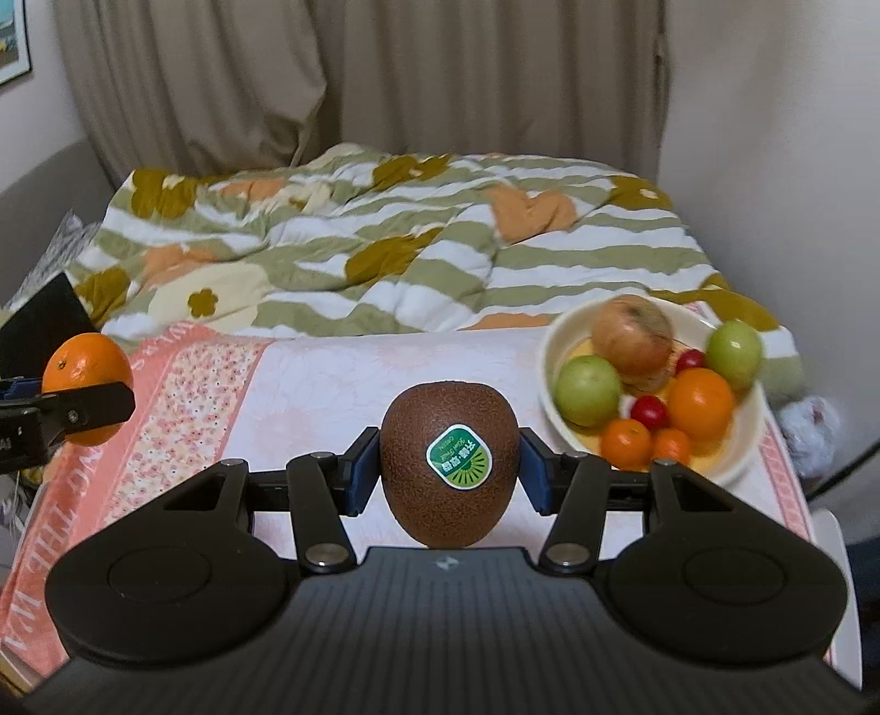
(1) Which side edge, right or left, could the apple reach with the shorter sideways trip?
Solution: Right
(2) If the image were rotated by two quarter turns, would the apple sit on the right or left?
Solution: Left
